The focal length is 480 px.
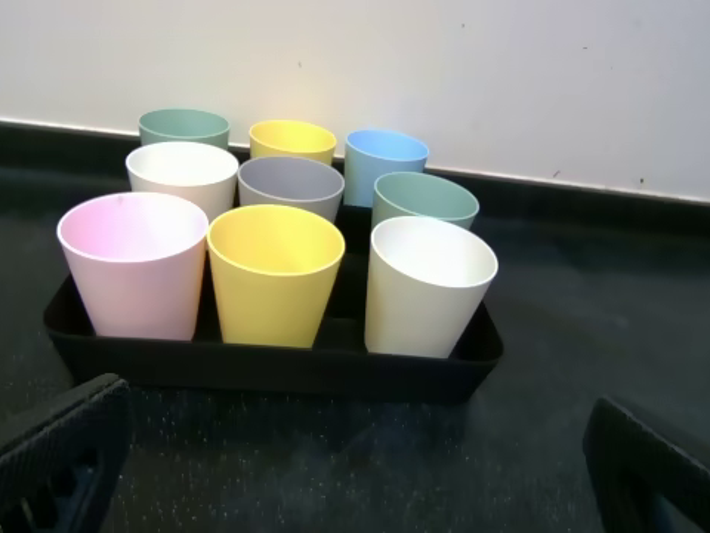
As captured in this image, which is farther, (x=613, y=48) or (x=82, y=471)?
(x=613, y=48)

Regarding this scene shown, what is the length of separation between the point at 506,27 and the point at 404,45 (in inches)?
3.62

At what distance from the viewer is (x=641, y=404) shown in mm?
325

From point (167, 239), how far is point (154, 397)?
91 mm

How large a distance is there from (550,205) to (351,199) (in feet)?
0.75

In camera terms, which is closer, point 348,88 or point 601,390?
point 601,390

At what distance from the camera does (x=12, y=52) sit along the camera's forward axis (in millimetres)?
411

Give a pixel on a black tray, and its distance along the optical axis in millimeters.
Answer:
(271, 367), 264 millimeters

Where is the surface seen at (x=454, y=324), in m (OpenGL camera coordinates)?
(0.056, -0.033, -0.272)

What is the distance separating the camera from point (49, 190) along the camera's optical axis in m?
0.43

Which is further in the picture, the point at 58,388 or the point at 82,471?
the point at 58,388

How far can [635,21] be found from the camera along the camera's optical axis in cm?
44.0

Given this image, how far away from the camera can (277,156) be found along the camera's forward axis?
0.36 meters

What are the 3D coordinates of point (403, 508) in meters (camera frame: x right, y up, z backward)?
(0.024, -0.119, -0.236)

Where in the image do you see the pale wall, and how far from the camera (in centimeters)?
[539, 74], 45.4 centimeters

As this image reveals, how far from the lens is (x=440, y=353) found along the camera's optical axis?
0.938ft

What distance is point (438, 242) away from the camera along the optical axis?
12.08 inches

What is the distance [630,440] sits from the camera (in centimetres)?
7.8

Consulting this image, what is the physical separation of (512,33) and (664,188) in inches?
9.92
